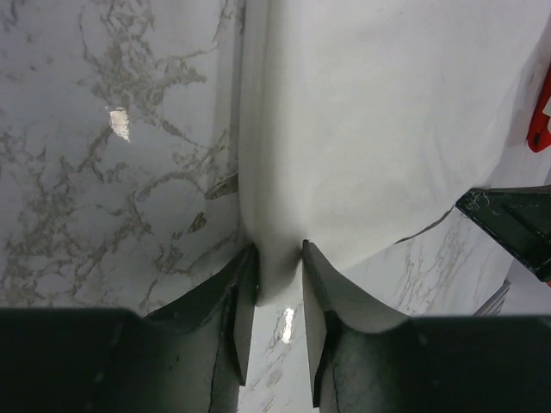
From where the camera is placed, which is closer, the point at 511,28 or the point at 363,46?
the point at 363,46

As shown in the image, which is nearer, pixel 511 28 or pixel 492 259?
pixel 511 28

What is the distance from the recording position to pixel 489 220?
10.53 inches

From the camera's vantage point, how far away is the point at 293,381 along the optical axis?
0.724ft

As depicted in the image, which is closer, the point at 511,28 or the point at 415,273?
the point at 511,28

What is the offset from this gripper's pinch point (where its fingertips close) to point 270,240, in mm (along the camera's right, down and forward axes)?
(-2, -5, -8)

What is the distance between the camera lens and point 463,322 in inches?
1.30

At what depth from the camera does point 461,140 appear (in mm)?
246

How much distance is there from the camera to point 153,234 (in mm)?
117

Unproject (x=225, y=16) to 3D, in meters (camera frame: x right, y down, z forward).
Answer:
(-0.017, -0.061, 0.108)

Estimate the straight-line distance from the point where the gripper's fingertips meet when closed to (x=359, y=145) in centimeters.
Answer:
6.7

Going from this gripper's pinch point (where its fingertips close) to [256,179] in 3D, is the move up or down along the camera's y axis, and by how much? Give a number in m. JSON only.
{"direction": "up", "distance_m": 0.030}

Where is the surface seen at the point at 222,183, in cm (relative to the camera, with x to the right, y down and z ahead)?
(-2.2, -0.9, 13.0)

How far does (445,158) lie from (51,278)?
0.236 metres

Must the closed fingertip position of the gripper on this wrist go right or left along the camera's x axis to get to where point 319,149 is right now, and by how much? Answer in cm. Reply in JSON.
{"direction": "right", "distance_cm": 1.9}

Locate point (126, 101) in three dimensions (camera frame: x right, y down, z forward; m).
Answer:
(-0.044, -0.031, 0.097)

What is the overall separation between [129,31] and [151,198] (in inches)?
1.96

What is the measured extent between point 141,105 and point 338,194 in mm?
100

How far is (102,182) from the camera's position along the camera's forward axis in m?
0.100

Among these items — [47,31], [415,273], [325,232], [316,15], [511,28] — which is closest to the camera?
[47,31]

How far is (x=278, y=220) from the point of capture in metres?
0.139

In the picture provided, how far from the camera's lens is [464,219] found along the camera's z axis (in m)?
0.344

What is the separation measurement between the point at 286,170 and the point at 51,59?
8.2cm

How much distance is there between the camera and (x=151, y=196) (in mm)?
112

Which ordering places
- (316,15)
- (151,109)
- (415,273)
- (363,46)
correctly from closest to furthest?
(151,109)
(316,15)
(363,46)
(415,273)

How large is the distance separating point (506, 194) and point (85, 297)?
0.287m

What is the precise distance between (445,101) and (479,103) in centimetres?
5.8
